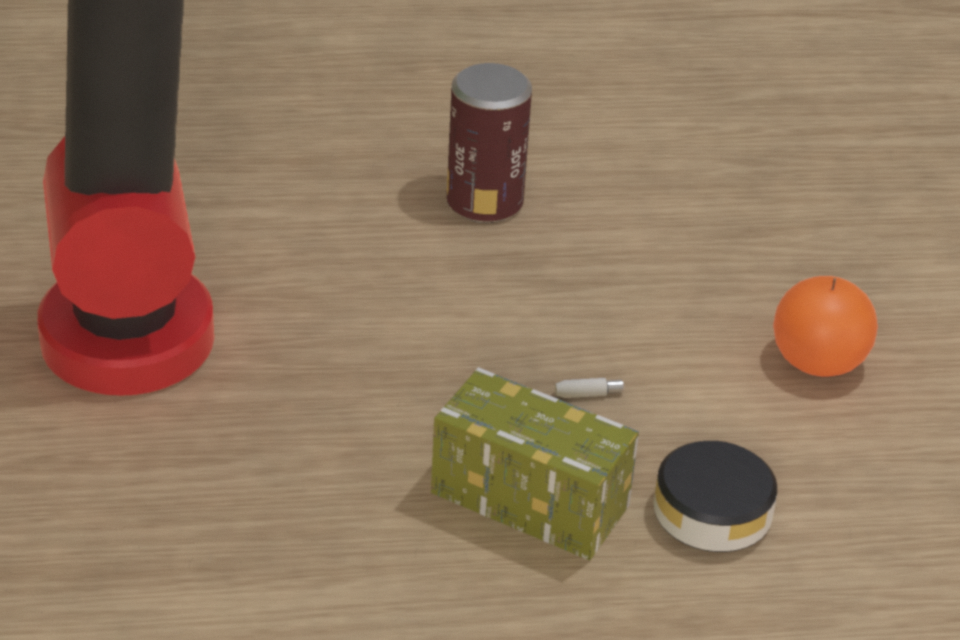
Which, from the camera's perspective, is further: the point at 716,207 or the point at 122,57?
the point at 716,207

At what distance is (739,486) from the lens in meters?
1.392

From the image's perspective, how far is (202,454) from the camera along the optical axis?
1442 millimetres

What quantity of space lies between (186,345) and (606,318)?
1.103 feet

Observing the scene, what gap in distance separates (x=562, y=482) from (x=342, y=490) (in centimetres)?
17.1

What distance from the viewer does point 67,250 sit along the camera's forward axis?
1399mm

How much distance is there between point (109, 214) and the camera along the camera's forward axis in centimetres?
138.7

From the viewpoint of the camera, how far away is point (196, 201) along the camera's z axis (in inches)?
66.05

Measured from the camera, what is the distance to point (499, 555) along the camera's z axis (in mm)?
1378

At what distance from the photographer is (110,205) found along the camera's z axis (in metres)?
1.388

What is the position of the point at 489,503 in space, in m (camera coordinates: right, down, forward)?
(0.007, 0.129, 1.396)

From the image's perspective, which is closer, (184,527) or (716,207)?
(184,527)

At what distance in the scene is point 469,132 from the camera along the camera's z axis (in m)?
1.615

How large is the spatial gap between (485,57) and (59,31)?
1.322 ft

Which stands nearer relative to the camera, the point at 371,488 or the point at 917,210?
the point at 371,488

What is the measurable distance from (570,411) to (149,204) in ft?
1.083

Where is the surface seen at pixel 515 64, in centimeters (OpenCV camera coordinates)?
(3.3, -24.0, 186.7)
